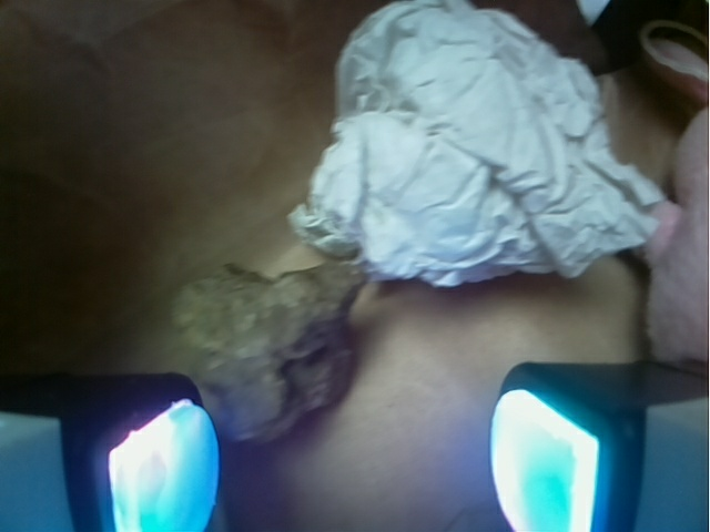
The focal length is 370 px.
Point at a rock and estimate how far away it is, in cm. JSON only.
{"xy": [271, 345], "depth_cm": 5.9}
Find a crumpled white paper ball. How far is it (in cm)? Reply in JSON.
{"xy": [478, 154], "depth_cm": 4.9}
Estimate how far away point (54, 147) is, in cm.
6.6
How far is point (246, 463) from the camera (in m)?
0.076
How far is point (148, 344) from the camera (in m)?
0.091
